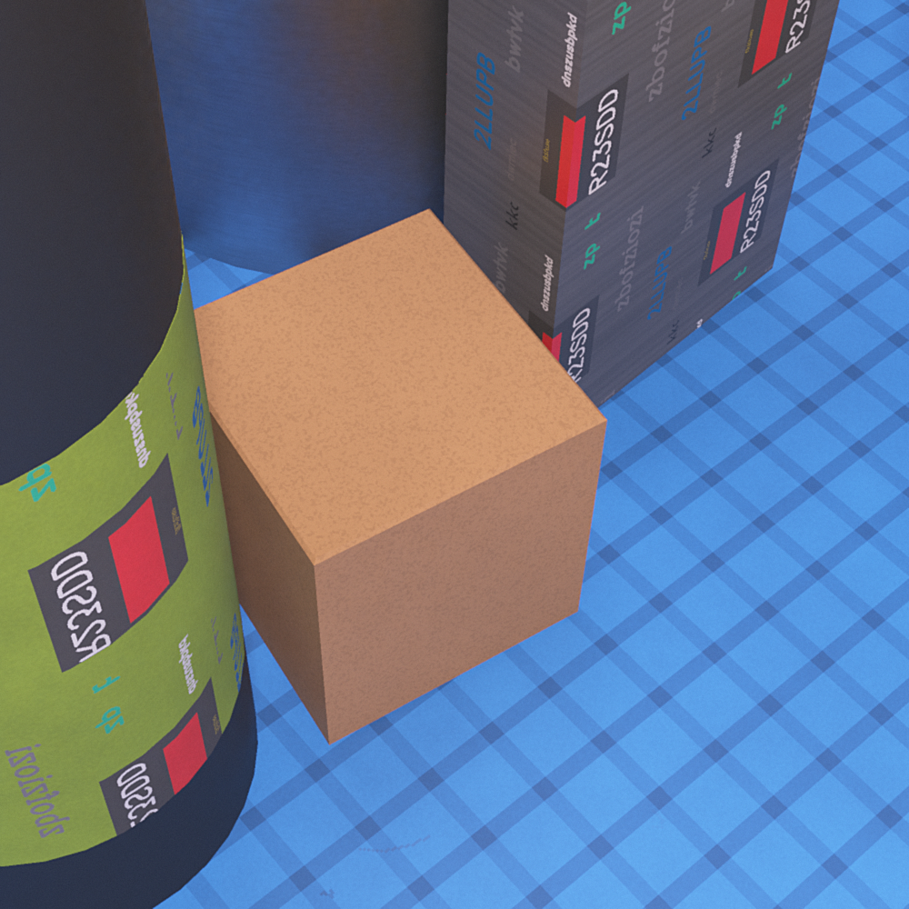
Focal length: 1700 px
Between pixel (0, 483) and pixel (440, 484), what's closest to the camera?
pixel (0, 483)

In this picture, how far from the camera is pixel (754, 31)? Answer in inches.
14.7 inches

The box near (394, 469) is further than pixel (62, 195) by how much? Answer in inches.
5.0 inches

